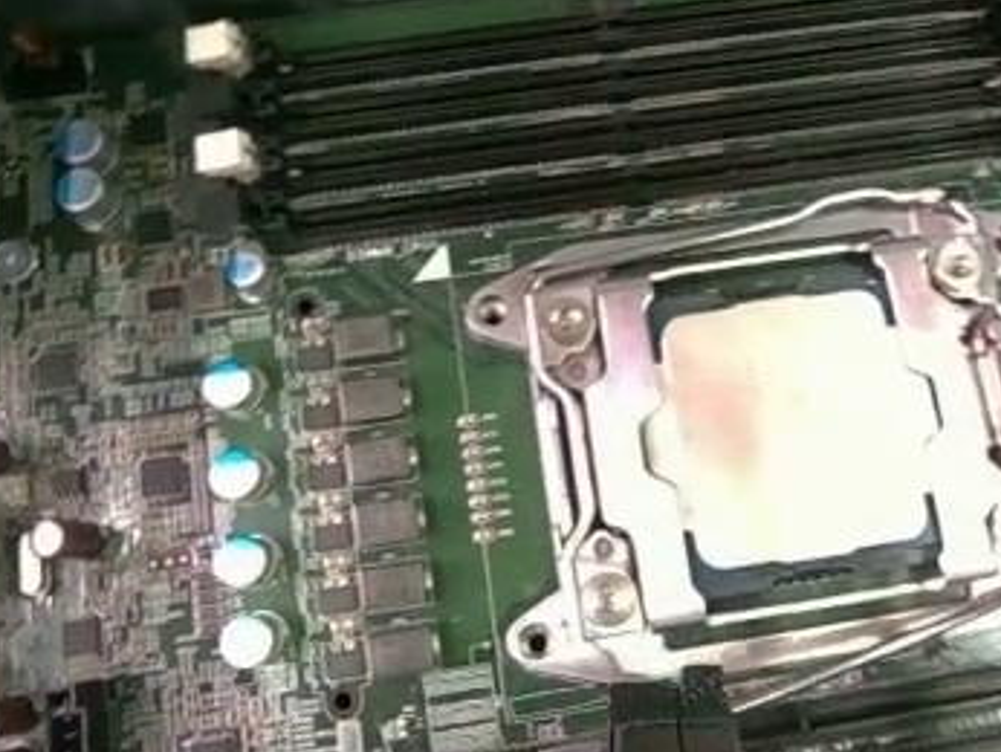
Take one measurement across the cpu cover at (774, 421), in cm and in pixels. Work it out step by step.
Physical size ≈ 7.4 cm
Endpoints: (737, 227), (820, 659)
Apparent size = √((820 − 737)² + (659 − 227)²) = 440 px
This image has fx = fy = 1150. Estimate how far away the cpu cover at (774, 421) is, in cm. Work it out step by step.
Depth = focal length × physical size ÷ apparent size = 1150 × 7.4 ÷ 440 = 19.3 cm
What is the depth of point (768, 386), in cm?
19.2
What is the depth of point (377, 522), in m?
0.185
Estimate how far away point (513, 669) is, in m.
0.187
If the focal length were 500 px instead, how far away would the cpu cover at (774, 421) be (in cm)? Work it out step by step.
Depth = focal length × physical size ÷ apparent size = 500 × 7.4 ÷ 440 = 8.4 cm
